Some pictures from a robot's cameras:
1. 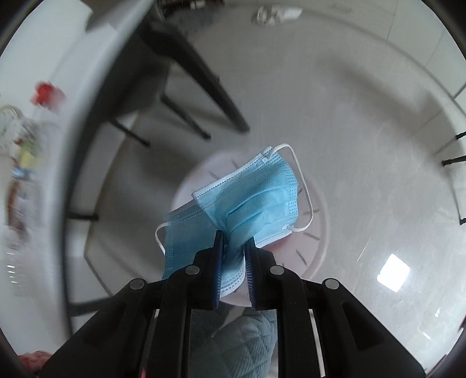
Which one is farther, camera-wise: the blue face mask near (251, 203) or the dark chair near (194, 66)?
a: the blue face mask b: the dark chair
b

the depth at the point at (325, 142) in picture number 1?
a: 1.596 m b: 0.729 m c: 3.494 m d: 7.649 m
b

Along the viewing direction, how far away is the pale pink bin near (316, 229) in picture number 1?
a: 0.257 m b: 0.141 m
a

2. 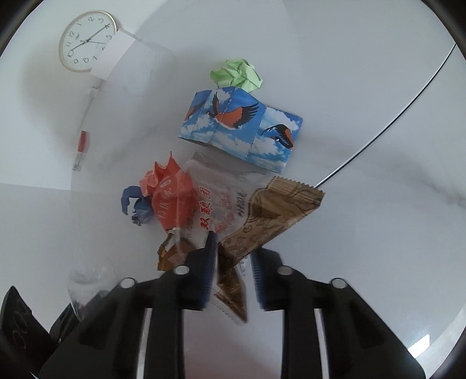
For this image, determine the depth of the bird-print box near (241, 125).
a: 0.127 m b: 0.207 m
a

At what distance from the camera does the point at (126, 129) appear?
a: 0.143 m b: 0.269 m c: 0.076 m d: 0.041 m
b

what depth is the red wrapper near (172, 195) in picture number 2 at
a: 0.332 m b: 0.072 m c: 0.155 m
c

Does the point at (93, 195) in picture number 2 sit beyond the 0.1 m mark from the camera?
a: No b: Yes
b

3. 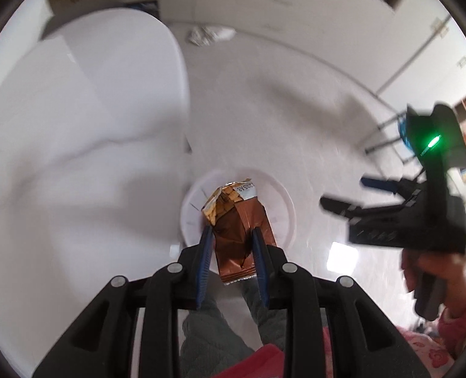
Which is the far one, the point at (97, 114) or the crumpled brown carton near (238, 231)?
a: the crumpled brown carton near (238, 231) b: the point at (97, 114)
b

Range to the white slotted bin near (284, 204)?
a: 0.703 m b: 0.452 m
b

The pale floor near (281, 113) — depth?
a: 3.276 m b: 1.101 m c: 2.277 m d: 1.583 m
b

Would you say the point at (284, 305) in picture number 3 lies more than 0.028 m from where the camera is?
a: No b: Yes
b

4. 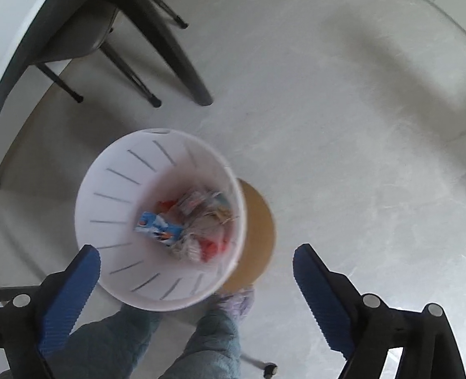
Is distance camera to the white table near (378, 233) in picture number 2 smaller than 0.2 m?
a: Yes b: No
a

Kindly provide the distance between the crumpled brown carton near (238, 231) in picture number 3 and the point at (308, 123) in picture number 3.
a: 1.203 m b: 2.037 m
a

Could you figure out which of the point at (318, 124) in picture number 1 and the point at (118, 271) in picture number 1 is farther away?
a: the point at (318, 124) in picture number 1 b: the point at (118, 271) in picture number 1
b

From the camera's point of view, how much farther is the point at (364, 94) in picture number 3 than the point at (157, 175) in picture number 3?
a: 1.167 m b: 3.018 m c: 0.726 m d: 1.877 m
a

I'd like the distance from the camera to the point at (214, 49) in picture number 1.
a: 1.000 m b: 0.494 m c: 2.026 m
a

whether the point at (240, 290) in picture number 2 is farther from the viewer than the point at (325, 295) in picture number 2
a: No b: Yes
b

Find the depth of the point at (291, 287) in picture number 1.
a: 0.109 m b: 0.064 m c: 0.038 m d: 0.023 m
b

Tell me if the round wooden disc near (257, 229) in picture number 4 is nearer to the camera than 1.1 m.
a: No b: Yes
b

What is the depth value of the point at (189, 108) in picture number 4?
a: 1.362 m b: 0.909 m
b

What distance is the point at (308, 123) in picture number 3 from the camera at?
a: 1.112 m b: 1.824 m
a

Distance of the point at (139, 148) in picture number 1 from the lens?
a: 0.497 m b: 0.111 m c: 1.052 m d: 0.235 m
c

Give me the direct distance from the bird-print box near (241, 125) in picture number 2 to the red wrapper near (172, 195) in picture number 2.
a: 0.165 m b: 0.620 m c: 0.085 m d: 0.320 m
c

